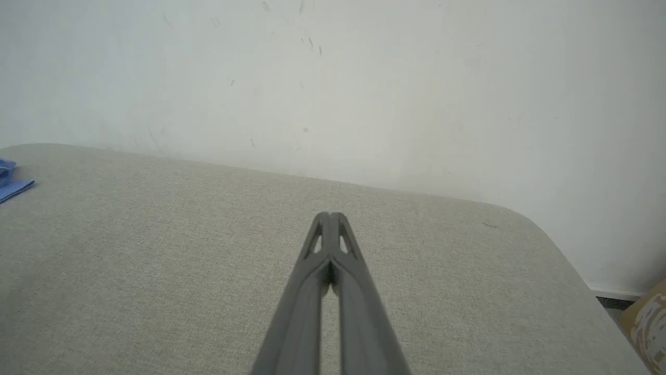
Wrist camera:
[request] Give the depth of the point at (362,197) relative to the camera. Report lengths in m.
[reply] Around 0.415 meters
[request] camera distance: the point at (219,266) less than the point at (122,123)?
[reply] Yes
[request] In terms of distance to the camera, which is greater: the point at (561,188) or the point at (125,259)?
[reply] The point at (561,188)
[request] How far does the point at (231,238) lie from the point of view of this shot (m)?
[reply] Around 0.300 meters
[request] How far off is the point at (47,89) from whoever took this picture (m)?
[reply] Around 0.595 meters
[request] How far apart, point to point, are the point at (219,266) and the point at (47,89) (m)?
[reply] Around 0.749 meters
